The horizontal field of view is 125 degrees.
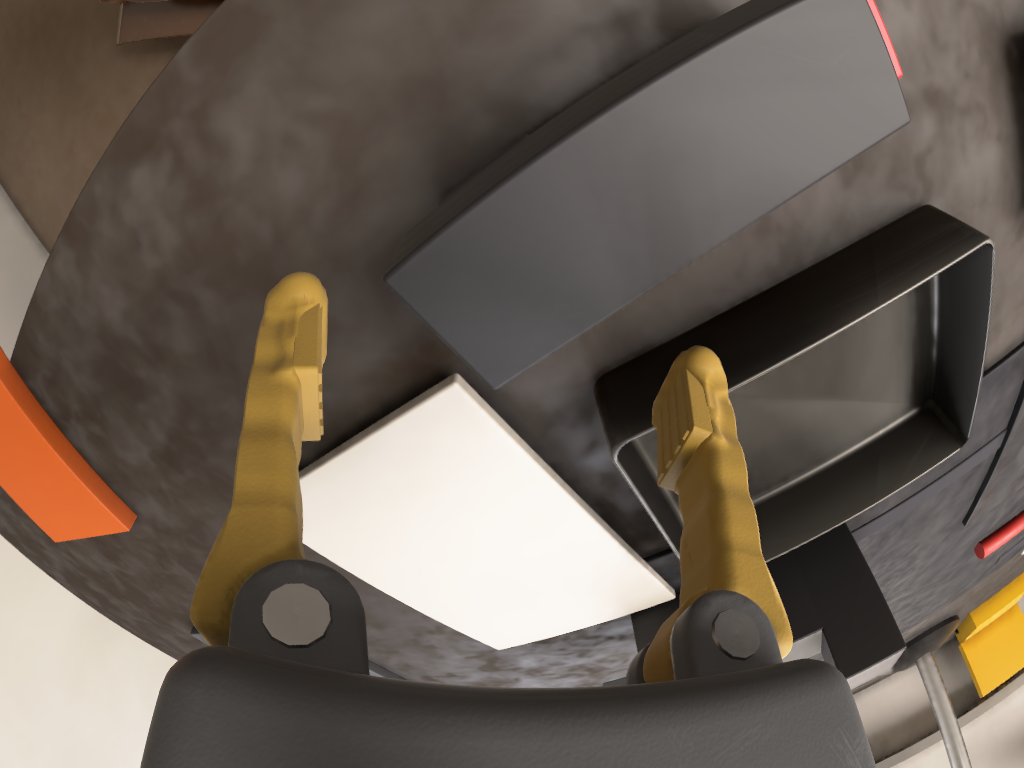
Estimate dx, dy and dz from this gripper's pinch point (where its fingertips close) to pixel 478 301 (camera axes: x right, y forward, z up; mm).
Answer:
(-8, 5, 14)

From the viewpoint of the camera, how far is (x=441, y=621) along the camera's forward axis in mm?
400

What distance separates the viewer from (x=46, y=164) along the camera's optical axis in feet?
2.24

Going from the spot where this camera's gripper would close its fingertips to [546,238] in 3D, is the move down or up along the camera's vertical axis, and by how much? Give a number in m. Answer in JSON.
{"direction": "up", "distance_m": 0.031}

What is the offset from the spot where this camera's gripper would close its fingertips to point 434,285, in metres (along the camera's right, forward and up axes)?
(-0.021, 0.001, 0.019)

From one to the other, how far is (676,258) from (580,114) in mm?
52

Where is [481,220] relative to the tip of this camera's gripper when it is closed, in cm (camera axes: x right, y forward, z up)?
(-0.6, -1.0, 3.5)

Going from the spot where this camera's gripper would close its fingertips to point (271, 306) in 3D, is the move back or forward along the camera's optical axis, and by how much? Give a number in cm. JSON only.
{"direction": "back", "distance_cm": 3.0}

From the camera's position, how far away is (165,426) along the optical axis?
26.4 cm

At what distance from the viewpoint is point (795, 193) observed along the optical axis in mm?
119

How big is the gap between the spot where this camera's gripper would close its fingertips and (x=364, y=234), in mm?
108

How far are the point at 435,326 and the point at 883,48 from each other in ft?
0.57

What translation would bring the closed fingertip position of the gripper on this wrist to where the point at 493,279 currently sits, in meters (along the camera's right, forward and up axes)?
(-0.003, 0.001, 0.020)

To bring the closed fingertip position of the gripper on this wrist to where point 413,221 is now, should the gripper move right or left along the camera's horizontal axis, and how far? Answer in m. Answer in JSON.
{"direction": "left", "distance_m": 0.041}

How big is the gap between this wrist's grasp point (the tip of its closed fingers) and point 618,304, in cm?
3.9

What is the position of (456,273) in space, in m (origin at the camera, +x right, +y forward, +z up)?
(-0.016, 0.135, 0.032)

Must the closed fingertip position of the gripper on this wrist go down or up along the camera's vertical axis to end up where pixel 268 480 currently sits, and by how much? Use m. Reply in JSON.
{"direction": "down", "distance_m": 0.026}

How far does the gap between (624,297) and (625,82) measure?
67 mm

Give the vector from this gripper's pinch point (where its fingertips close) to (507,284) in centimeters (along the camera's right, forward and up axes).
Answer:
(0.1, 0.2, 1.9)

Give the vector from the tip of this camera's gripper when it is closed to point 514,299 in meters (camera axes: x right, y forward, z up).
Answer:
(0.003, 0.005, 0.015)
